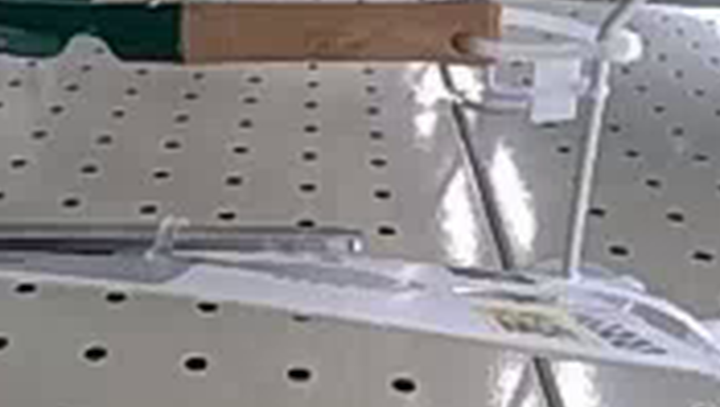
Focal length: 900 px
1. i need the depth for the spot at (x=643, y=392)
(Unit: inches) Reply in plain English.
The camera is 10.3 inches from the spot at (x=643, y=392).
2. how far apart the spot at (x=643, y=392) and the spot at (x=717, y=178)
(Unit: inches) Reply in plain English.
approx 6.4 inches
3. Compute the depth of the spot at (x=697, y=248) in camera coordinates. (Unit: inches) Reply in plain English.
Roughly 13.5 inches.
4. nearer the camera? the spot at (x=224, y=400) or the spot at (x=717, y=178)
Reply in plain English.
The spot at (x=224, y=400) is in front.
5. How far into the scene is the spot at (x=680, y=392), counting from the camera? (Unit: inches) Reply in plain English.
10.4 inches from the camera.
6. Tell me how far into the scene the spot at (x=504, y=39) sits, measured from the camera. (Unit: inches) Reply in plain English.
Approximately 10.0 inches.
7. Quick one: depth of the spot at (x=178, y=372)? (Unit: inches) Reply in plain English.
9.5 inches or so.
